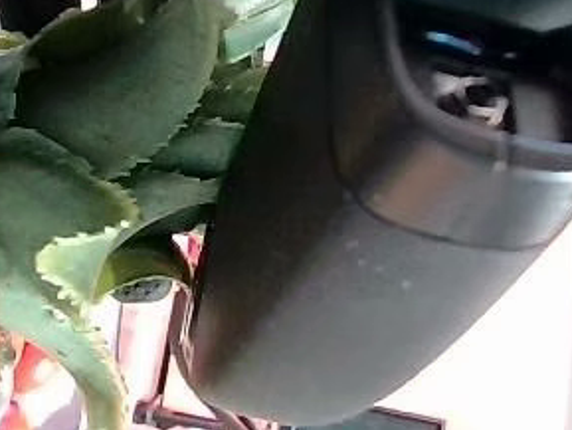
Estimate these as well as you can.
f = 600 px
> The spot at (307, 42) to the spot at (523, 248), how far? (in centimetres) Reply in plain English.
distance from the spot at (307, 42) to the spot at (523, 248) is roughly 3.0 centimeters
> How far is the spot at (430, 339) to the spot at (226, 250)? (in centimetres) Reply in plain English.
The vector from the spot at (430, 339) to the spot at (226, 250) has a length of 2.9 centimeters.
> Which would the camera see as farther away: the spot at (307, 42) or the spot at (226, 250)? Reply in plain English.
Between the spot at (307, 42) and the spot at (226, 250), the more distant from the lens is the spot at (226, 250).
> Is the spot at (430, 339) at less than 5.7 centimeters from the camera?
no
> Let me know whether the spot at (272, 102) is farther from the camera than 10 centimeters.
no
